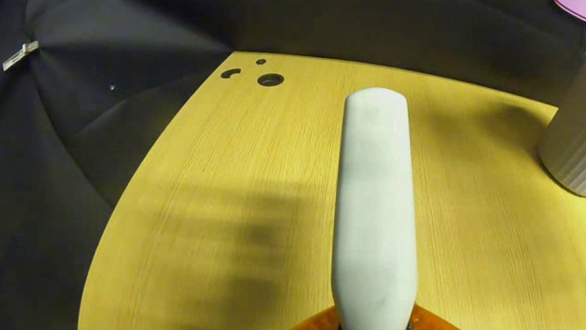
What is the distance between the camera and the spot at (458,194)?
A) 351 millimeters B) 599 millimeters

A) 351 millimeters

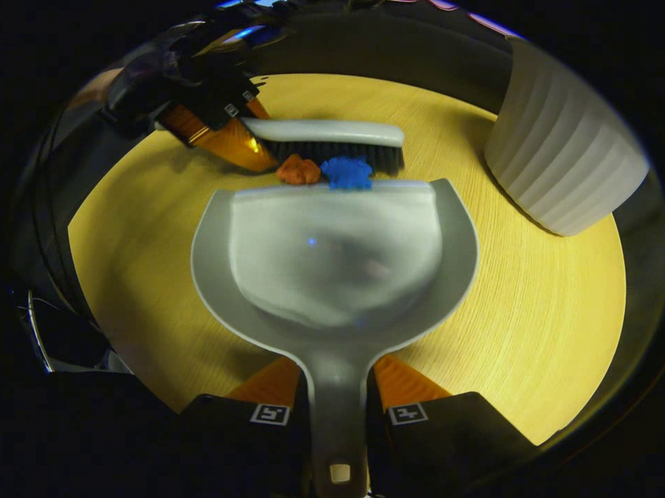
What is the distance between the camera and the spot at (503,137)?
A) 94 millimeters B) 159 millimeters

B) 159 millimeters

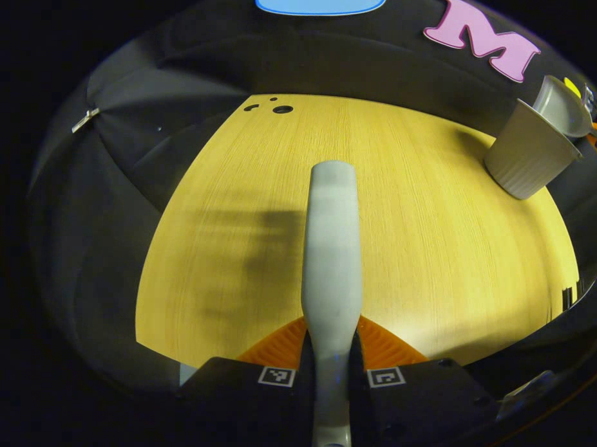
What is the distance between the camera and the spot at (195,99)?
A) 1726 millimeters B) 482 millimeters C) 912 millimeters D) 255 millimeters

B) 482 millimeters

